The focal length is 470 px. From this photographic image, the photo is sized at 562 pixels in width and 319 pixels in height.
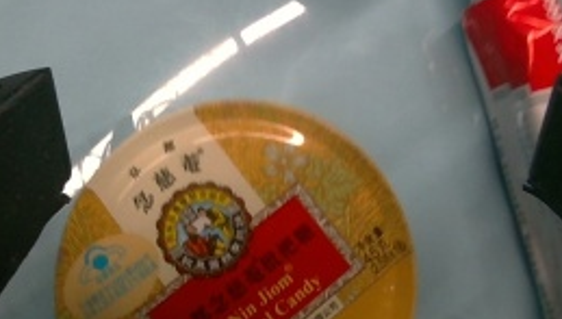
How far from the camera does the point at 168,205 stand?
0.091 meters

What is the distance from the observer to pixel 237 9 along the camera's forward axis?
0.395ft

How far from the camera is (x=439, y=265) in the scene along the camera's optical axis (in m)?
0.121

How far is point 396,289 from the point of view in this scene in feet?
0.312

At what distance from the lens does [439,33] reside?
12.6 centimetres

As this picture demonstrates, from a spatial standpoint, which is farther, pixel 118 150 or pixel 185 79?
pixel 185 79

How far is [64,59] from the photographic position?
0.380 feet

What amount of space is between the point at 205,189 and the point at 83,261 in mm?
26

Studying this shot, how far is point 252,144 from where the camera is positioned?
0.094m

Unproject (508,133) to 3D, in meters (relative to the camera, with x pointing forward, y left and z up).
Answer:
(0.115, -0.055, 0.006)

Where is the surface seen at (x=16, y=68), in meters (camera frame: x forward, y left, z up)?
(0.114, 0.066, 0.023)

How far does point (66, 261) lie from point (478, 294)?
3.80 inches

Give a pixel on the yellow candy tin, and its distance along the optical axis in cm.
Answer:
(235, 250), 9.2 cm

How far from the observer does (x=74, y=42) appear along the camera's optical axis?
0.382 ft

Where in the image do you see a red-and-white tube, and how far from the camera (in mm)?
(528, 74), 108 mm

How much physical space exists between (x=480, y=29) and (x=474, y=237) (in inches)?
2.05

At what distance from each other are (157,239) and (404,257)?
1.92 inches
